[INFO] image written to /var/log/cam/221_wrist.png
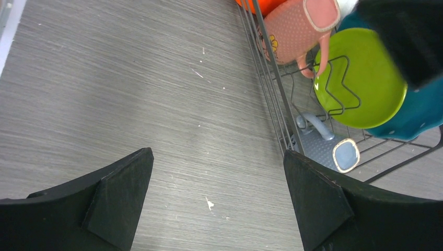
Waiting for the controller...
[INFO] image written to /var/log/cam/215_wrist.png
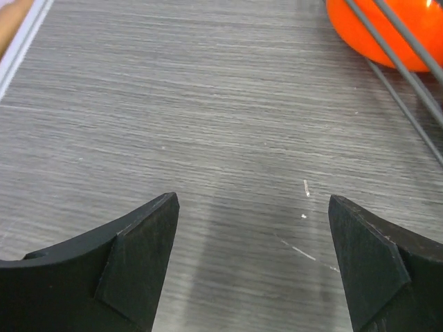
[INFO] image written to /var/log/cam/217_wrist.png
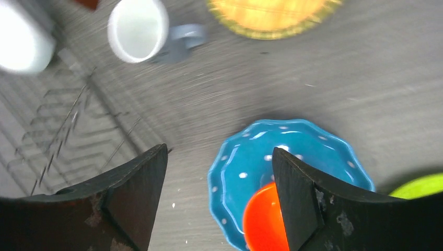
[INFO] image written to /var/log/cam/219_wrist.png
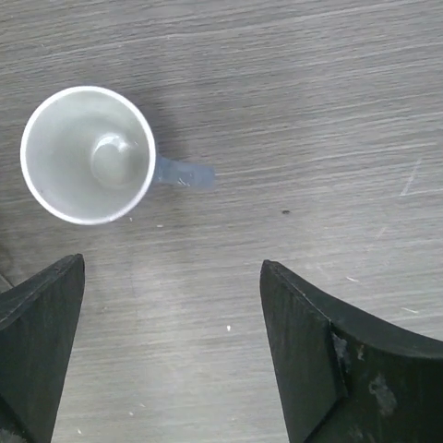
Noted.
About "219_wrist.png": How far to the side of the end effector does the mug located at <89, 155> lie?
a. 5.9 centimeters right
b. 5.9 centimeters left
b
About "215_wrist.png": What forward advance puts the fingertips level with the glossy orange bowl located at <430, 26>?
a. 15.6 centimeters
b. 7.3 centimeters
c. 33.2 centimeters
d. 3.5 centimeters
b
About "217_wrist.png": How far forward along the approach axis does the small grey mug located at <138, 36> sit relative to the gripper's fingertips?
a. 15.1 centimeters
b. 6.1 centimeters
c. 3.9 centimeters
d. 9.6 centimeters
a
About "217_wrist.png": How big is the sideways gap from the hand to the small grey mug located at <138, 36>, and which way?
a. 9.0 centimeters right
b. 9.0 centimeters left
b
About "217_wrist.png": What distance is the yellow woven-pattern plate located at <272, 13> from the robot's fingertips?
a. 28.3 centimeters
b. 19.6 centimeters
b
